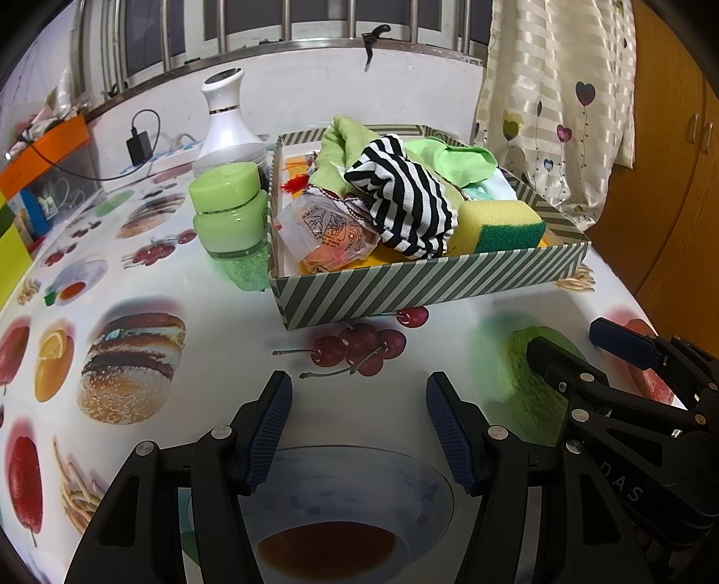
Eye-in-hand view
The estimated depth of the snack packet at pixel (329, 234) from the camera is 15.1 centimeters.
Pixel (230, 245) is farther from the camera than pixel (527, 407) by 6.5 centimeters.
The z-distance from the camera to pixel (490, 118) is 55.6 centimeters.
